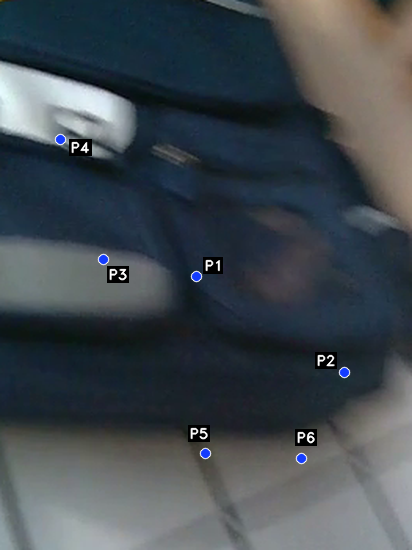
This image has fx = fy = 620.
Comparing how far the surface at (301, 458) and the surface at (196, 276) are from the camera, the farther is the surface at (301, 458).
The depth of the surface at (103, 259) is 26.4cm.
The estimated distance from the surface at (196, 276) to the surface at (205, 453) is 9.8cm.
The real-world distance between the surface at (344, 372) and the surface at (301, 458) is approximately 7.4cm.
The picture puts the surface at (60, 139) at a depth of 32.0cm.
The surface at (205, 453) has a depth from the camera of 32.6cm.
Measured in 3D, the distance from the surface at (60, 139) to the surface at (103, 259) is 8.9cm.
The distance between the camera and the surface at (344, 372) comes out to 30.8cm.
